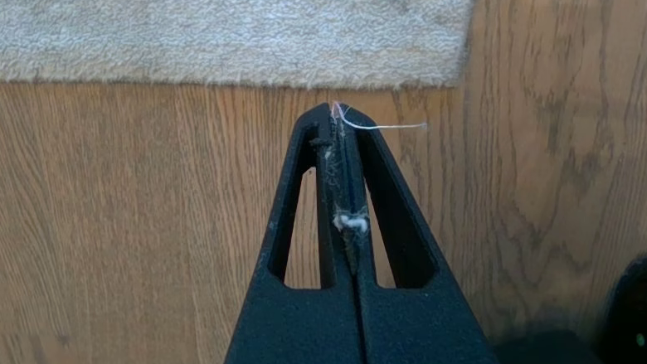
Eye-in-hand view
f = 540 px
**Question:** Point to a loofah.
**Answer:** not in this picture

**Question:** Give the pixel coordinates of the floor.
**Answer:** <4, 219>

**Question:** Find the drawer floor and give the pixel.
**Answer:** no drawer floor visible

